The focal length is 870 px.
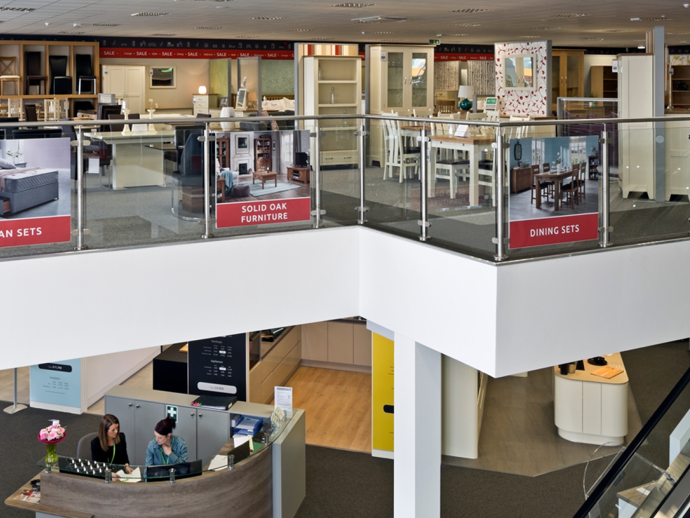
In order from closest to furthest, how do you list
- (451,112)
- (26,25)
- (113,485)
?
(113,485) → (26,25) → (451,112)

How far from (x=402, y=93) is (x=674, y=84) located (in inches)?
523

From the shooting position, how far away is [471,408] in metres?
10.1

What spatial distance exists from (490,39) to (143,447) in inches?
542

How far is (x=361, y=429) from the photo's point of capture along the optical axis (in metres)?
11.2

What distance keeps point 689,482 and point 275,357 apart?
23.5 feet

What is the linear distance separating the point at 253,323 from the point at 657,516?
3.02 m

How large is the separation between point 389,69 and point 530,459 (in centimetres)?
645

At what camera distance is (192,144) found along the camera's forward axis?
608cm

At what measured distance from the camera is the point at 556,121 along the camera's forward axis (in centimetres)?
601

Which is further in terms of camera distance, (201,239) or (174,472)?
(174,472)

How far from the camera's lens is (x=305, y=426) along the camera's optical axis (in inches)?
383

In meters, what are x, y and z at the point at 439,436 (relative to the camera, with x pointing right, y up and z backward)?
(0.72, -1.37, -6.84)

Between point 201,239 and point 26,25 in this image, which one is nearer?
point 201,239

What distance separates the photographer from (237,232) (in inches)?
251

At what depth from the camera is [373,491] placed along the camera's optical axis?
369 inches

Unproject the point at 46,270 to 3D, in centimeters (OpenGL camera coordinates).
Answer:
(-195, -8, -557)

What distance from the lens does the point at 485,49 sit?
24.2m

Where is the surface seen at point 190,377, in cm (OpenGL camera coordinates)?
(-202, -155, -1131)

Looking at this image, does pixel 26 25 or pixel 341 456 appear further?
pixel 26 25

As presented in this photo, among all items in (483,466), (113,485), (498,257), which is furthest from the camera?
(483,466)

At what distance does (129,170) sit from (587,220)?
3.15 metres

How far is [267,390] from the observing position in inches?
469
